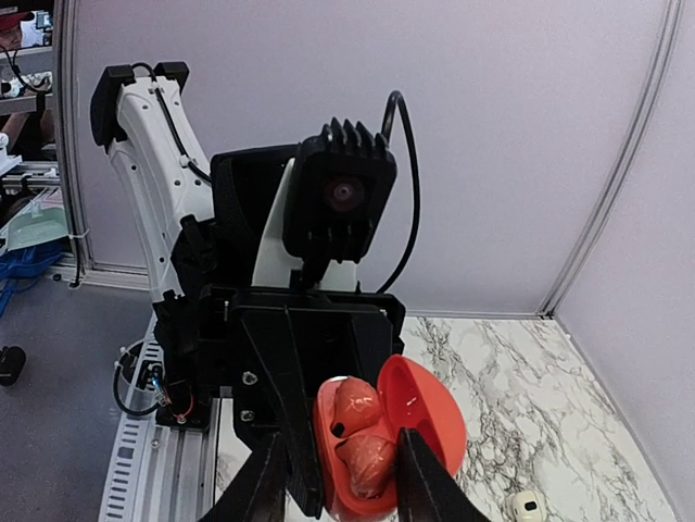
end effector centering move for the small red plastic charging case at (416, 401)	2 centimeters to the right / 1 centimeter up.
range to the earbud at (358, 408)	10 centimeters.
